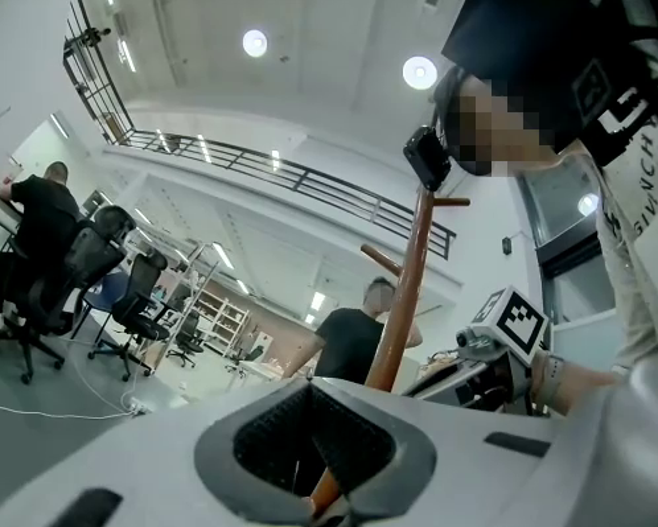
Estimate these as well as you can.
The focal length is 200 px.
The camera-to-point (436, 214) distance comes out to 3.42 meters.
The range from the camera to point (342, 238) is 2.64 meters.
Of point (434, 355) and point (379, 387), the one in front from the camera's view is point (379, 387).
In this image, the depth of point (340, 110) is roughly 3.51 meters.
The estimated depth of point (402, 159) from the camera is 3.82 meters.
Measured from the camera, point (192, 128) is 3.84 meters away.
